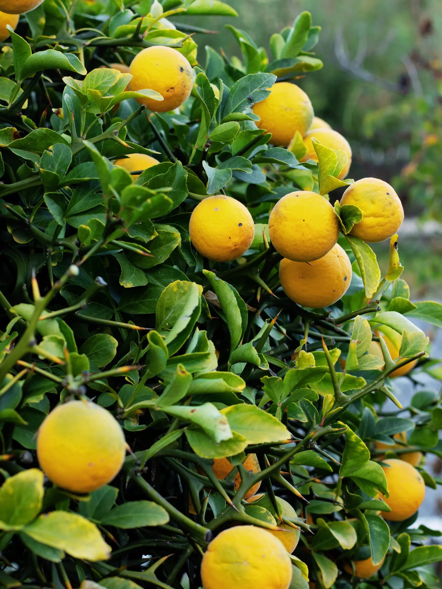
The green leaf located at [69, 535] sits 36.5 cm from the camera.
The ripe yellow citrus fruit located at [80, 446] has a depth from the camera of 37.4 cm.
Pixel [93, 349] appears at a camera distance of 48.5 cm.
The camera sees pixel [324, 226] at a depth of 49.2 cm.
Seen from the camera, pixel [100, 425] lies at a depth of 37.9 cm.
